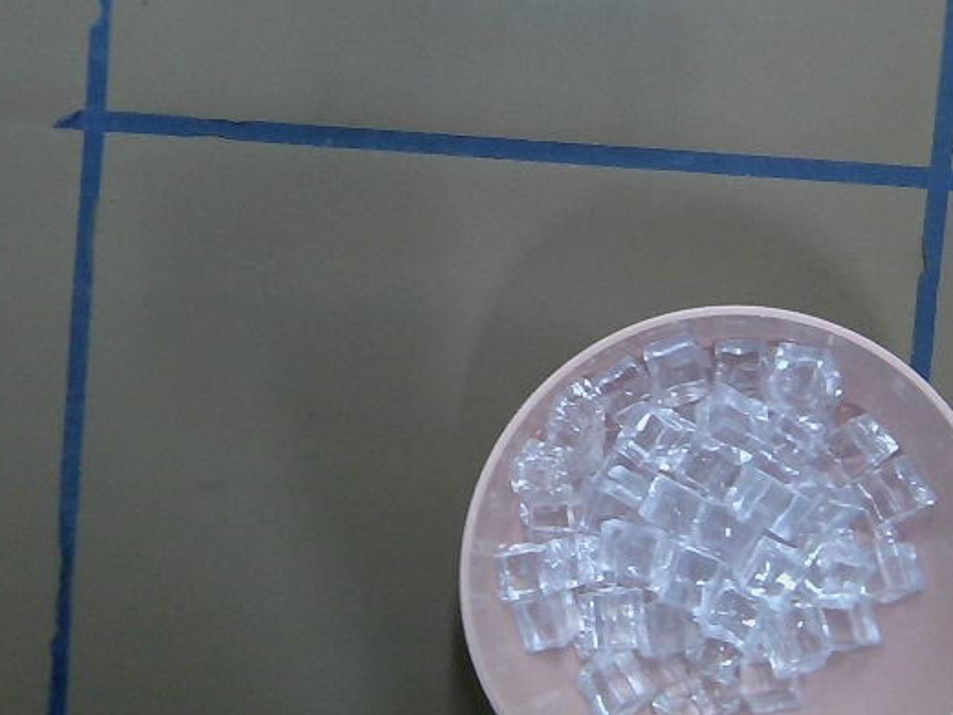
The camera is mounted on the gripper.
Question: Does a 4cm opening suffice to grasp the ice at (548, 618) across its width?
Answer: Yes

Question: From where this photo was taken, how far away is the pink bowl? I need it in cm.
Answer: Roughly 34.1cm

